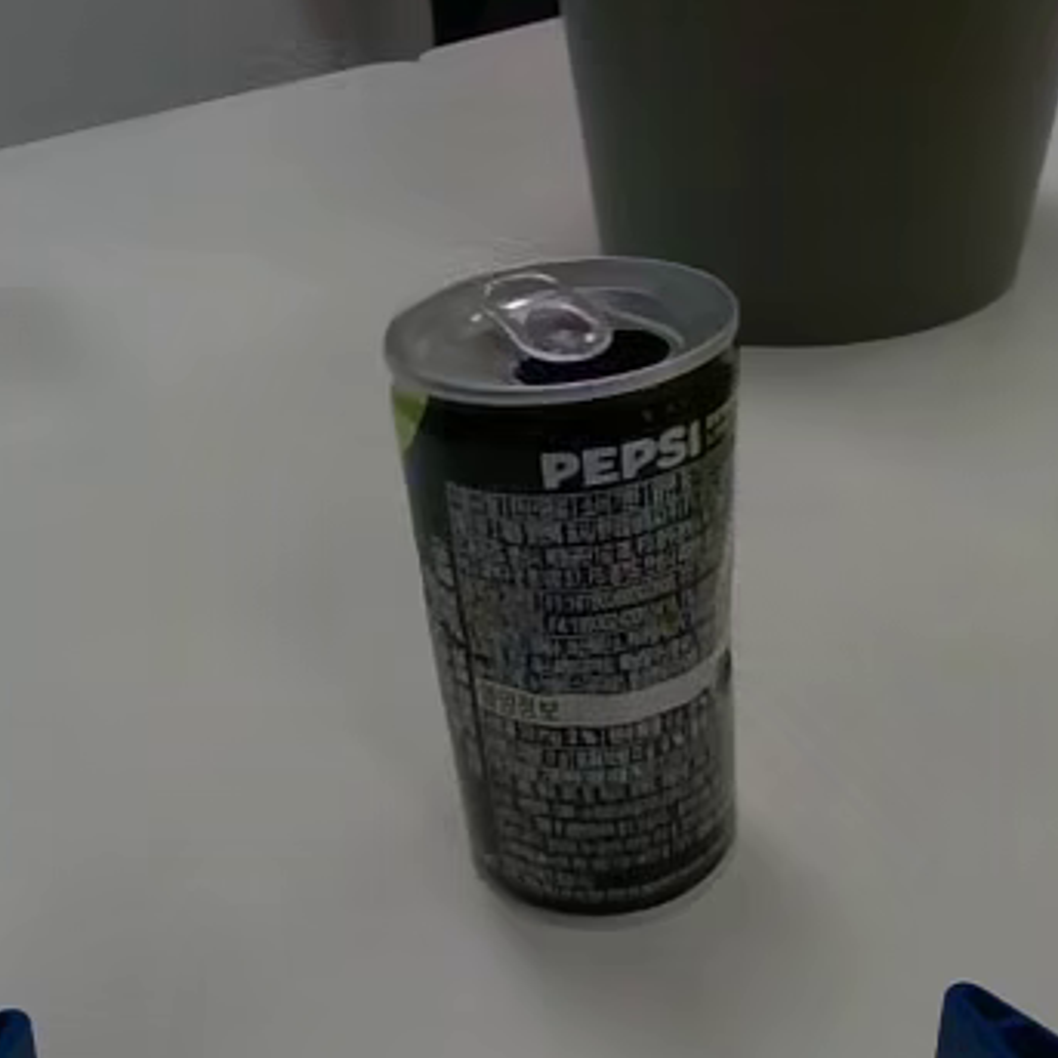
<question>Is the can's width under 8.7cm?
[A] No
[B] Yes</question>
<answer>[B]</answer>
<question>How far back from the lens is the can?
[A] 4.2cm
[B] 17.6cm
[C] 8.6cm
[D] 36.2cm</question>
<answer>[B]</answer>
